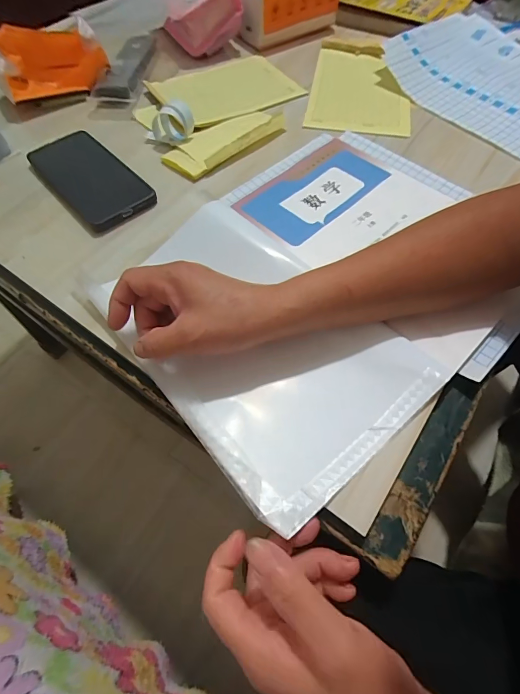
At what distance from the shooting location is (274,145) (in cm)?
43.3

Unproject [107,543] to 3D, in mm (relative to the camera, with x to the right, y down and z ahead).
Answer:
(-316, 407, 710)

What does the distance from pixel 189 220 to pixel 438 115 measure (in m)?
0.360

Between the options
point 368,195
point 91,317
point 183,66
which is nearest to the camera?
point 91,317

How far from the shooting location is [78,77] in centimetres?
47.8

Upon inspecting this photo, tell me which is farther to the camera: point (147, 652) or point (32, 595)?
point (147, 652)

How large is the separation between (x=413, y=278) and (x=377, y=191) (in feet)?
0.537

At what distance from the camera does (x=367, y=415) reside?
0.857 ft

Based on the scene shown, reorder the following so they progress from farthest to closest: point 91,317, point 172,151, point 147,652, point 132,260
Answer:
point 147,652, point 172,151, point 132,260, point 91,317

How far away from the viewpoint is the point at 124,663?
1.334 ft

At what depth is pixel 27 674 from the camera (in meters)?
0.319

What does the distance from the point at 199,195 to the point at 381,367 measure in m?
0.240

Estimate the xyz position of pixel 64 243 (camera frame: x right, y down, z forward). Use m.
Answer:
(-0.195, -0.102, 0.346)

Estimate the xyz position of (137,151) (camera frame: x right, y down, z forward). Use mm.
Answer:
(-145, -229, 415)

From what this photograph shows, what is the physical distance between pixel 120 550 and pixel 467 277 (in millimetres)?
786

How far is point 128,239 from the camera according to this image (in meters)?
0.347

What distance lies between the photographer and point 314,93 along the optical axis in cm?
46.9

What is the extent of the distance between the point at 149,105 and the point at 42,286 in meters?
0.315

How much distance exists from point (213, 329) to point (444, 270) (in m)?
0.173

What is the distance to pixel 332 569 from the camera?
0.216 m

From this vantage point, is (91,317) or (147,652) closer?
(91,317)

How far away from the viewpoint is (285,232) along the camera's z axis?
348 mm
